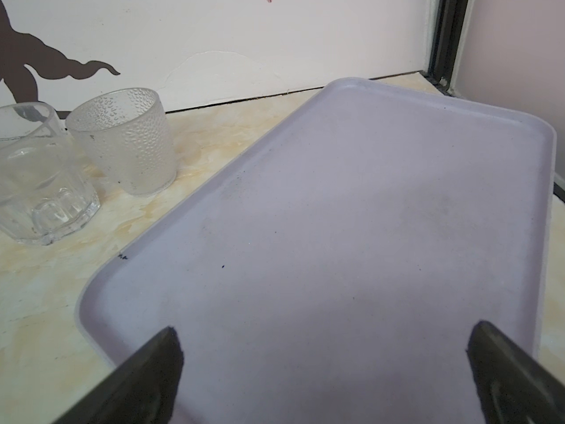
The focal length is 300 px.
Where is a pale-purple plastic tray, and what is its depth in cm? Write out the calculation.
Position in the image: (324, 272)
Edges: (123, 249), (542, 286)
Apparent size = √((542 − 123)² + (286 − 249)²) = 421 px
Actual size ≈ 30.8 cm
Depth = focal length × actual size / apparent size = 300 × 30.8 / 421 = 21.9 cm
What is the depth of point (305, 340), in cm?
18.3
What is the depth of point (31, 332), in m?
0.199
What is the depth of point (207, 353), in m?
0.182
